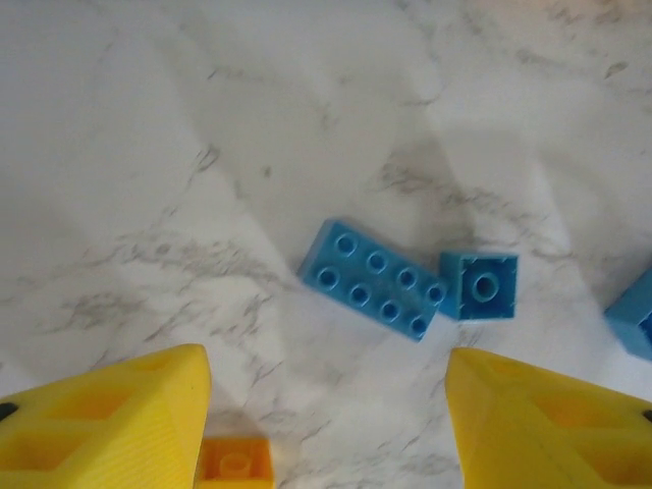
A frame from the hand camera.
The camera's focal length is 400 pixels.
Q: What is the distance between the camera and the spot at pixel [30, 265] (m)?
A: Around 0.164 m.
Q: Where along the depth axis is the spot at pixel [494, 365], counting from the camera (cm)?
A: Around 8.0 cm.
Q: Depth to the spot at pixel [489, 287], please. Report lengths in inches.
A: Around 7.5 in.
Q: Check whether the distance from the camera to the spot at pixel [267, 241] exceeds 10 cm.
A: Yes.
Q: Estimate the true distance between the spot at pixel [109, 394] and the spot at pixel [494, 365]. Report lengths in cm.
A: Around 7.4 cm.
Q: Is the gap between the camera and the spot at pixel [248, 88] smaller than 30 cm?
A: Yes.
